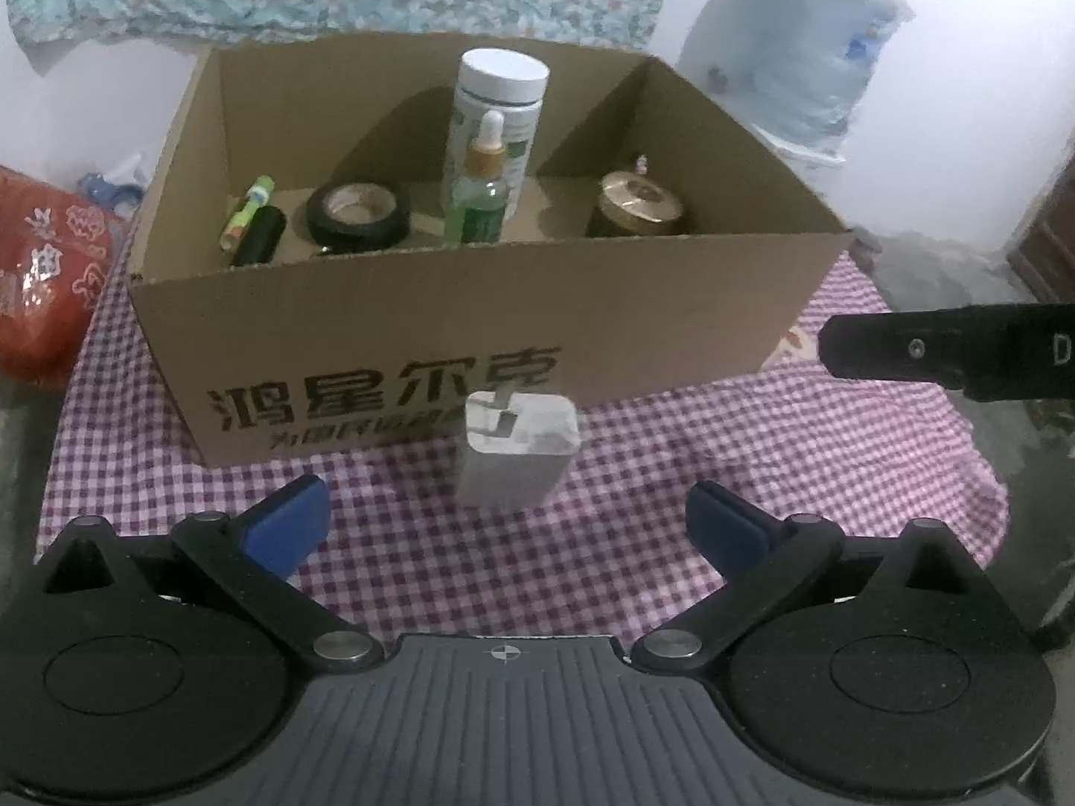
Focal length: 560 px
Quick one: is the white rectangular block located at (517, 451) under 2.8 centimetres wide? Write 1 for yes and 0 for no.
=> 0
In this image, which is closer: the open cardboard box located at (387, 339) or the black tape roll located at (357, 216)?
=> It's the open cardboard box.
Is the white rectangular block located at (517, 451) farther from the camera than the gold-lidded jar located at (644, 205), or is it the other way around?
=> The gold-lidded jar lies farther out.
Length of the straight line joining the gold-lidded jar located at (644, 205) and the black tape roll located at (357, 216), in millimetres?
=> Just about 168 millimetres.
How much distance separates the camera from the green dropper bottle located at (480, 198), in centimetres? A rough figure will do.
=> About 27 centimetres from the camera.
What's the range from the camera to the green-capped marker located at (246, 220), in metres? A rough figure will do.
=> I'd estimate 0.28 metres.
